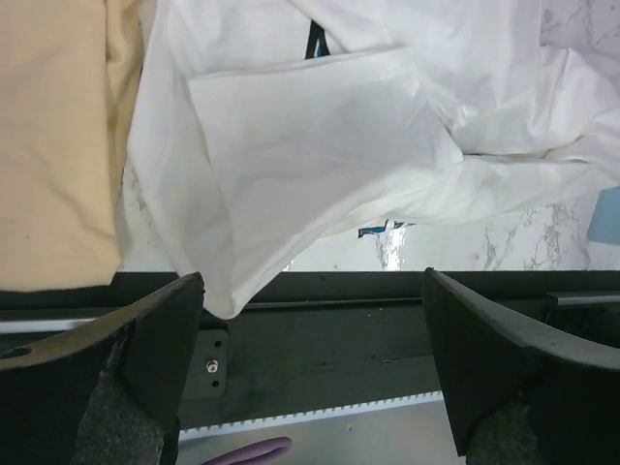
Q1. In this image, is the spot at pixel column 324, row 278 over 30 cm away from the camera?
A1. Yes.

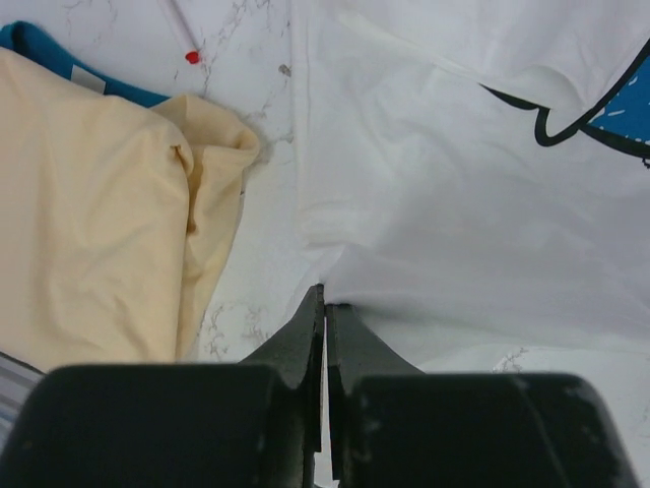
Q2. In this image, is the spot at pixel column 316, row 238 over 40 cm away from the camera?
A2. No.

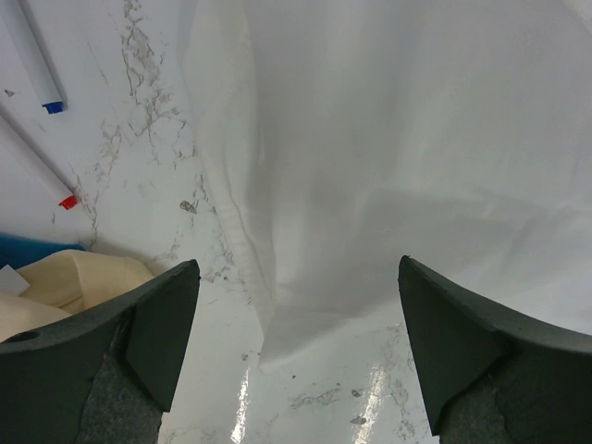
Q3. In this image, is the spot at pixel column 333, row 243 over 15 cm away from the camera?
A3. Yes.

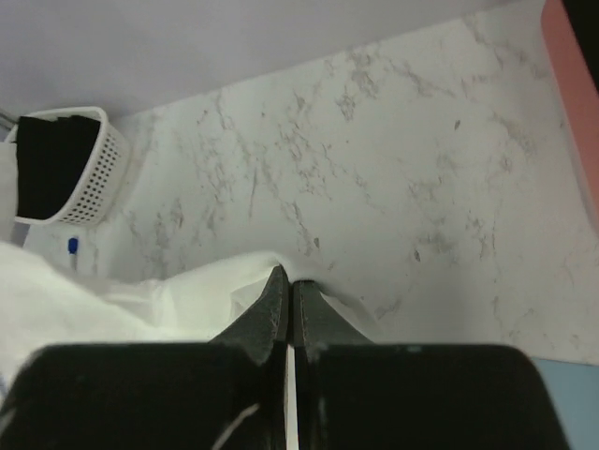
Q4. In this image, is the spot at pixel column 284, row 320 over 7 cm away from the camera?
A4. Yes.

